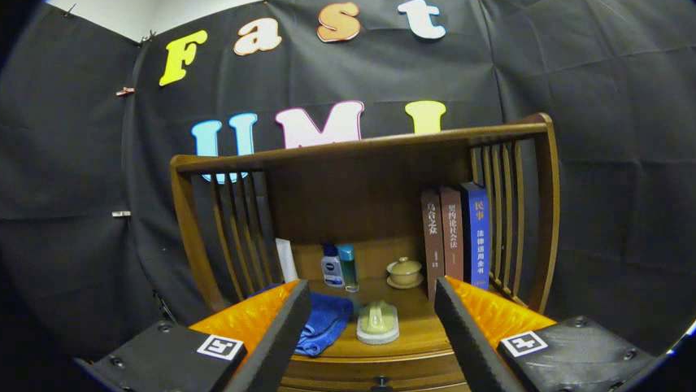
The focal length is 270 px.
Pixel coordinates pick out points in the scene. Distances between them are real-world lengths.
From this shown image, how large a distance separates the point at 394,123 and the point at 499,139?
67.2cm

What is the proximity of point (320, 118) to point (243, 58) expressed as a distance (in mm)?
537

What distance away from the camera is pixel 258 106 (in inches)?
40.72

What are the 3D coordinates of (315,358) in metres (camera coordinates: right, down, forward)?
(-0.062, 0.316, 0.368)

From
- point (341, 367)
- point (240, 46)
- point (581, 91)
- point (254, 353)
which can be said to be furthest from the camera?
point (240, 46)

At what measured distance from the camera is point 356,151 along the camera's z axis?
0.37 meters

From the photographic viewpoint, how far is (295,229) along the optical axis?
2.336ft

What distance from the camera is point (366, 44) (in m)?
0.98

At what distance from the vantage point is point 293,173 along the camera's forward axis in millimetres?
696

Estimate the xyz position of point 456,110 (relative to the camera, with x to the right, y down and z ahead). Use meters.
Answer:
(0.443, -0.402, 0.975)

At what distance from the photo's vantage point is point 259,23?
999 millimetres

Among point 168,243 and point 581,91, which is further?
point 168,243

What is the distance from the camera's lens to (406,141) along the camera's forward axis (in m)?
0.31

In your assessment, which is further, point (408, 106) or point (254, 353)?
point (408, 106)

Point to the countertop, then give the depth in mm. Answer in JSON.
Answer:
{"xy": [415, 336], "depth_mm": 403}

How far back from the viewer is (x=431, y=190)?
0.52 metres

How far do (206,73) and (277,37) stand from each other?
39.7 cm

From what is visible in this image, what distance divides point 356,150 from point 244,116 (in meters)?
0.89
